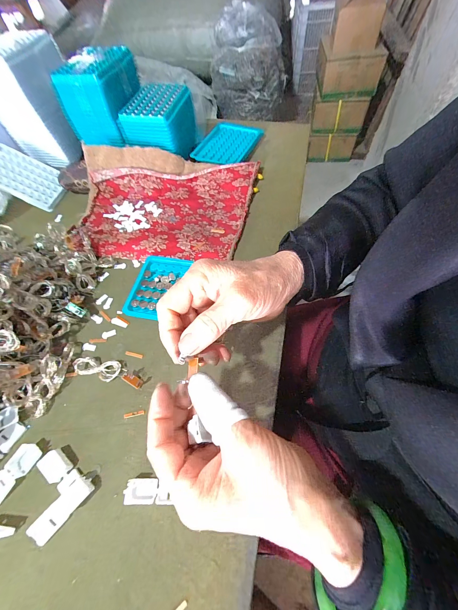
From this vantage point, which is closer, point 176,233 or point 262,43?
point 176,233

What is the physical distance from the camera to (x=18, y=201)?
428mm

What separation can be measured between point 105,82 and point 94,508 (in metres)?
0.561

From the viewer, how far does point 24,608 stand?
0.654ft

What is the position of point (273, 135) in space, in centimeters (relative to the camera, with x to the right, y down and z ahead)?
(9.4, -35.7, 52.2)

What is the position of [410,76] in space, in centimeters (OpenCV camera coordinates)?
(80.1, -100.7, 109.3)

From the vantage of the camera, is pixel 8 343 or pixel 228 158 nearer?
pixel 8 343

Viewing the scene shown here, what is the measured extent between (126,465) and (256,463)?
167 millimetres

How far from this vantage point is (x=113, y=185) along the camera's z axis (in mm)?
423

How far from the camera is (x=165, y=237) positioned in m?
0.378

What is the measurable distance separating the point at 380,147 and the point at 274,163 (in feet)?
4.238

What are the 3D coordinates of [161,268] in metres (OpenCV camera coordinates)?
(-0.094, -0.051, 0.350)

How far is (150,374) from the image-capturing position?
0.940 feet

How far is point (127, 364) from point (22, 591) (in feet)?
0.635

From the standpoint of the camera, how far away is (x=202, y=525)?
140mm

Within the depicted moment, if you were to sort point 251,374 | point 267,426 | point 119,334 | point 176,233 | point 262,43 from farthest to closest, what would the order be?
point 262,43 > point 176,233 > point 119,334 > point 251,374 > point 267,426

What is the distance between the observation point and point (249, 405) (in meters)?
0.264

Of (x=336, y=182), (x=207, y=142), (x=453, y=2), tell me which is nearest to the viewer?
(x=207, y=142)

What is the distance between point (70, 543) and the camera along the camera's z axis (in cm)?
21.7

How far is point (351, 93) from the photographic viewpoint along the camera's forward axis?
1.396 metres

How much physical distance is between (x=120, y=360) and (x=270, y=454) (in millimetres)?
216

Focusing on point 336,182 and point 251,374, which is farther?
point 336,182

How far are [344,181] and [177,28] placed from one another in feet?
4.595
